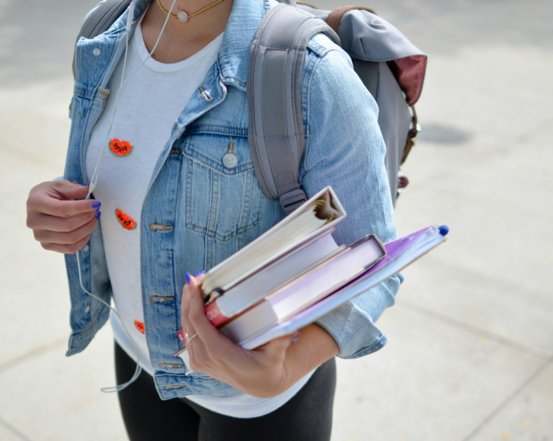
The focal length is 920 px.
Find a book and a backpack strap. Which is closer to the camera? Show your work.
Book: pixel (357, 285), depth ≈ 107.9 cm
Backpack strap: pixel (279, 100), depth ≈ 122.7 cm
Comparison: 107.9 < 122.7
Closer to the camera: book
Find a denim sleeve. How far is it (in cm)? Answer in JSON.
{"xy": [353, 186], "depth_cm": 122.3}
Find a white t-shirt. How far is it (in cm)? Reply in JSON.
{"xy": [131, 187], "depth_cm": 136.3}
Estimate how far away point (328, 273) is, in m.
1.082
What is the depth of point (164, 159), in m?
1.302
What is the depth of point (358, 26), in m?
1.448
